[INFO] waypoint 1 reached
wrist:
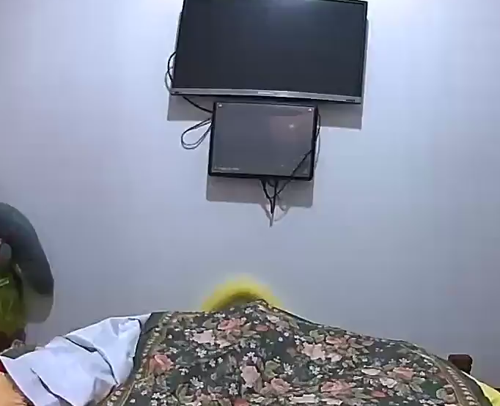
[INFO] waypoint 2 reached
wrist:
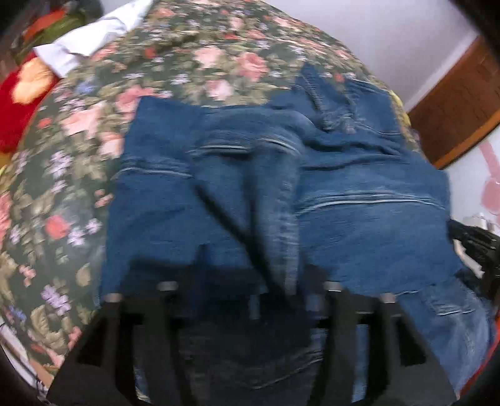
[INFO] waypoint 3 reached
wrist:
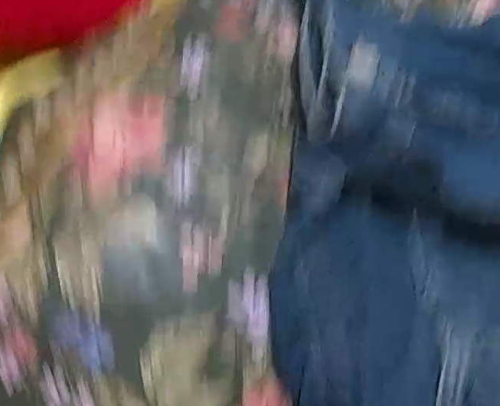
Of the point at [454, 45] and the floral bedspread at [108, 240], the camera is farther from the point at [454, 45].
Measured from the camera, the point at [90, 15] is 0.38 meters away.
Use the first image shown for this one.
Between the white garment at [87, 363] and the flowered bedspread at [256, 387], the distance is 0.37 meters.
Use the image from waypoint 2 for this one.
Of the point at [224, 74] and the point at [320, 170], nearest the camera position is the point at [320, 170].
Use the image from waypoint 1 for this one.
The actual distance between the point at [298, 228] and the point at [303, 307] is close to 0.34 meters.
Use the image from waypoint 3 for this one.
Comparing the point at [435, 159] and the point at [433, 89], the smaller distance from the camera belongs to the point at [435, 159].
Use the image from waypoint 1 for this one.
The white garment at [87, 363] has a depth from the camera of 0.87 meters.
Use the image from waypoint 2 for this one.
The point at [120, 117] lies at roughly 0.17 meters from the camera.
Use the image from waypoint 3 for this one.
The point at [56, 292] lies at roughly 0.18 meters from the camera.
